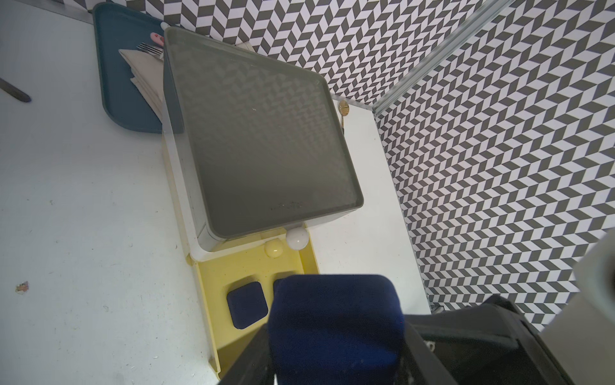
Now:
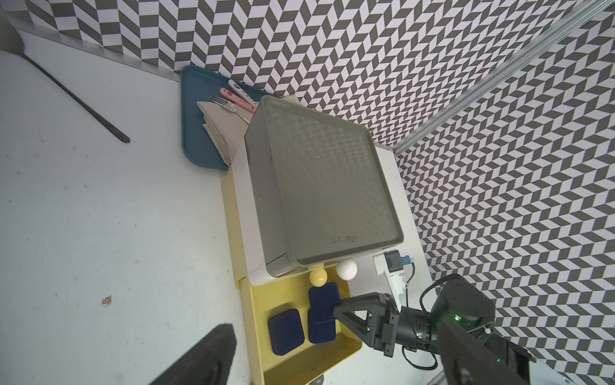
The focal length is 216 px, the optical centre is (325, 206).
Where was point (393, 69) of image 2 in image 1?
[362, 7]
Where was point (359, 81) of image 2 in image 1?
[324, 23]
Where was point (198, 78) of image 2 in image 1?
[117, 19]
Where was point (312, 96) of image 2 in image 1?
[271, 44]
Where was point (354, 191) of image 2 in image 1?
[302, 151]
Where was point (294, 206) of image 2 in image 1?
[218, 169]
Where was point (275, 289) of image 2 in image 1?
[234, 262]
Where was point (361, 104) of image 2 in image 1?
[330, 54]
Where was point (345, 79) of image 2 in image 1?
[307, 21]
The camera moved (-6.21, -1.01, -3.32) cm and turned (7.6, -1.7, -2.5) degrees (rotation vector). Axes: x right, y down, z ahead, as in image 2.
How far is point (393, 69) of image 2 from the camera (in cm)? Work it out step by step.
In image 1: (362, 7)
Lens distortion: small, but non-square pixels can throw off triangulation
Depth ≈ 57.9 cm
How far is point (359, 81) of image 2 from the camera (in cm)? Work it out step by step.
In image 1: (324, 23)
Lens distortion: small, but non-square pixels can throw off triangulation
Depth ≈ 58.2 cm
